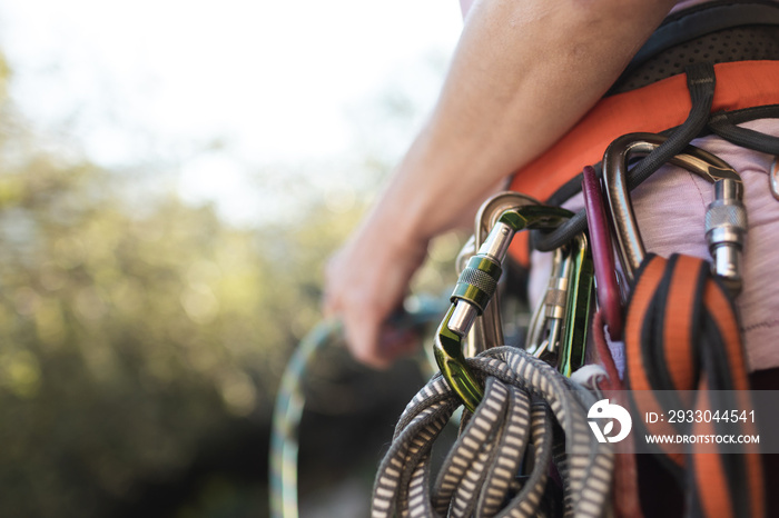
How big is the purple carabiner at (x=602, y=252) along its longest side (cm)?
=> 8.7
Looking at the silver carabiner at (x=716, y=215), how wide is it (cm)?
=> 7.5
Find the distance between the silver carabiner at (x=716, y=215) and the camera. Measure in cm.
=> 35.3
